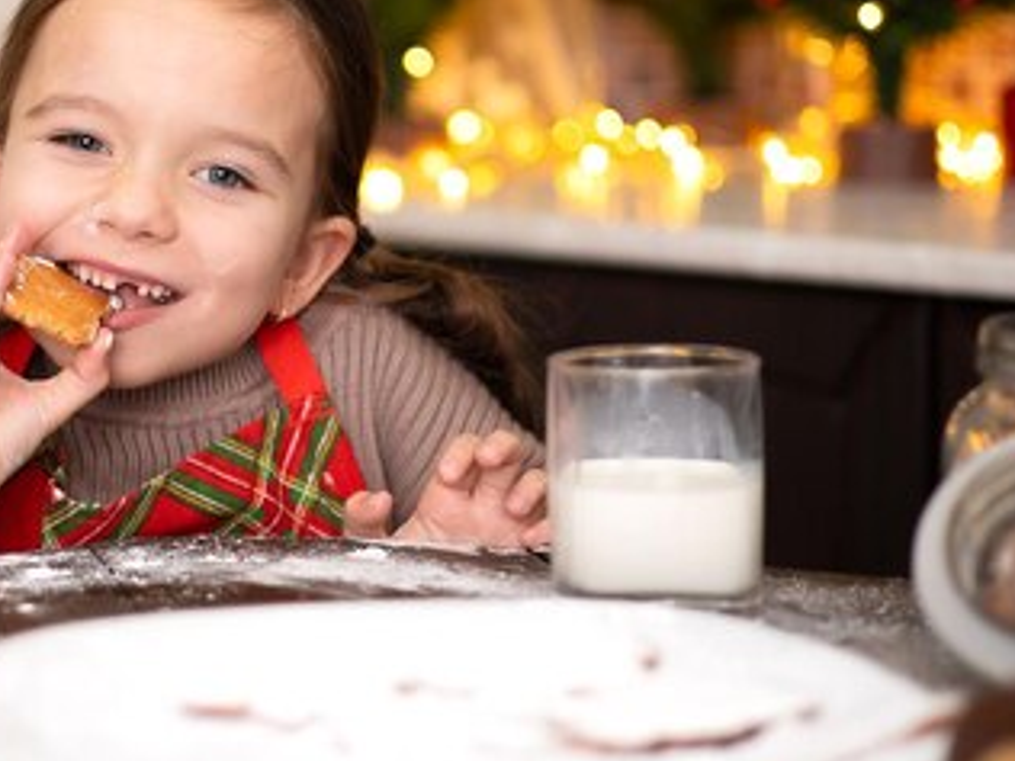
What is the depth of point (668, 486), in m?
1.147
